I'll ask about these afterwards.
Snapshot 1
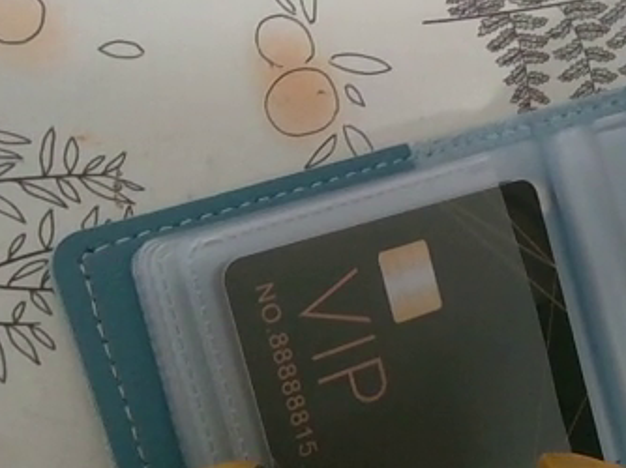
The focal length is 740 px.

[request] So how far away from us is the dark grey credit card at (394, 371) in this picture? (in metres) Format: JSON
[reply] {"estimate_m": 0.109}
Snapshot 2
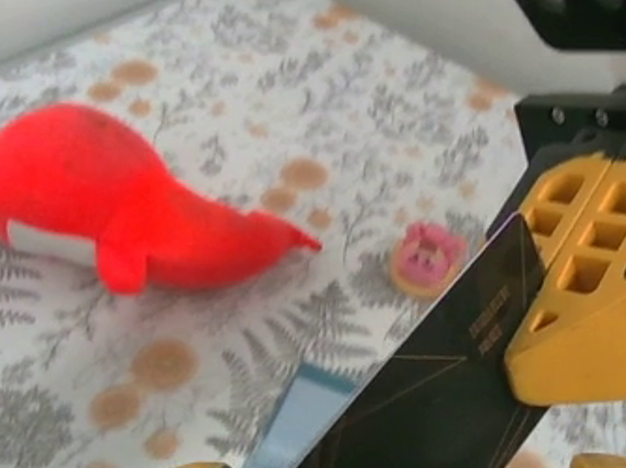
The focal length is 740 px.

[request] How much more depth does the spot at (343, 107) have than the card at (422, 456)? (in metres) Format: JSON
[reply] {"estimate_m": 0.546}
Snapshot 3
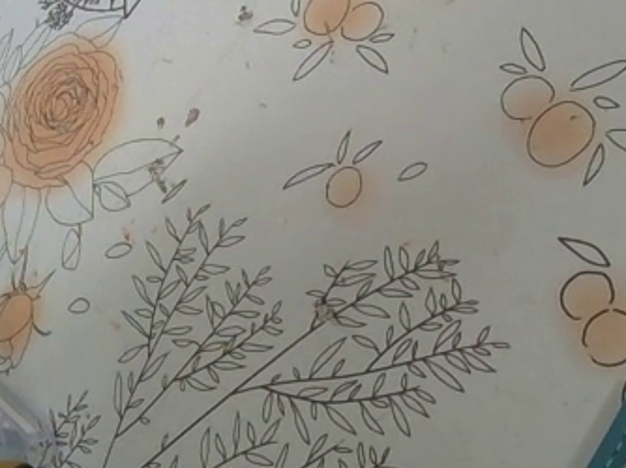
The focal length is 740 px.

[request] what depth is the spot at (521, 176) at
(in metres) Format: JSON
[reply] {"estimate_m": 0.129}
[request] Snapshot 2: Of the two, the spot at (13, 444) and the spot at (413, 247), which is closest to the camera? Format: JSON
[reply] {"estimate": "spot at (13, 444)"}
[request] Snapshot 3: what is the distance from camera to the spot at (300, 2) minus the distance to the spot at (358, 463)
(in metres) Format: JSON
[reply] {"estimate_m": 0.034}
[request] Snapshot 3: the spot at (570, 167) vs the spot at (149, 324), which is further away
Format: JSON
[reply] {"estimate": "spot at (149, 324)"}
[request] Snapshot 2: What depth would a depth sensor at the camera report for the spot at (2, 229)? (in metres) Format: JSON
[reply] {"estimate_m": 0.484}
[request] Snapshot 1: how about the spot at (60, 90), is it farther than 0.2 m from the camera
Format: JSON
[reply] {"estimate": false}
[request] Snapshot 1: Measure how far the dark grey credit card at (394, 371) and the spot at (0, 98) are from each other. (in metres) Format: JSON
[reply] {"estimate_m": 0.067}
